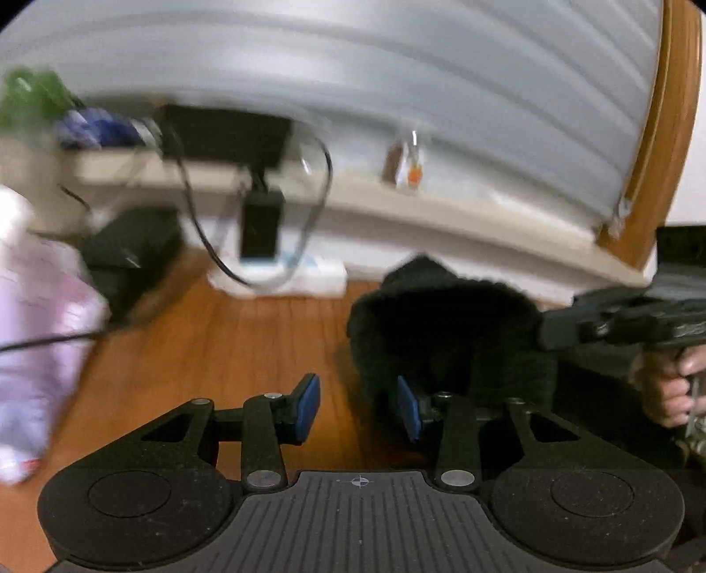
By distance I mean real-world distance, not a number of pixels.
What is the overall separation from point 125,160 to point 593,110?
67.9 cm

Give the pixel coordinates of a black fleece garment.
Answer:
(441,335)

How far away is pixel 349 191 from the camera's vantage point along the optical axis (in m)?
0.316

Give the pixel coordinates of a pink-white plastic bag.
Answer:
[40, 331]

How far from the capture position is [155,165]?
10.12 inches

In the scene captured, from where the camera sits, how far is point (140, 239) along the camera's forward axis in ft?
0.777

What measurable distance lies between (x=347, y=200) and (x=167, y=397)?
0.240m

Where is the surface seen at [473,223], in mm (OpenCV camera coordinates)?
(129, -84, 360)

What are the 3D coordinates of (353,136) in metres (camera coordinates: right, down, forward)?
(-0.009, -0.199, 0.378)

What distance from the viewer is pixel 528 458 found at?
2.36 inches

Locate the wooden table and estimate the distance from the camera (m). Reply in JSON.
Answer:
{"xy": [243, 344], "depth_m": 0.247}

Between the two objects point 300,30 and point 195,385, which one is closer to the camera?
point 195,385

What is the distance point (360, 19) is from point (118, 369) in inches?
16.99

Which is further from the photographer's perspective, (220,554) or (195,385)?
(195,385)

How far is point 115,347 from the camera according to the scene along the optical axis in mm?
197

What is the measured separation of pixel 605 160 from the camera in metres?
0.454

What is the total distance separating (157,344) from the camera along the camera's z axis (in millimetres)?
217

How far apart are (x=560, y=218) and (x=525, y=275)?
0.603 feet

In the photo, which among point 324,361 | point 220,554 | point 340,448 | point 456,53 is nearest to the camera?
point 220,554

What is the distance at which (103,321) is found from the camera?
189 mm
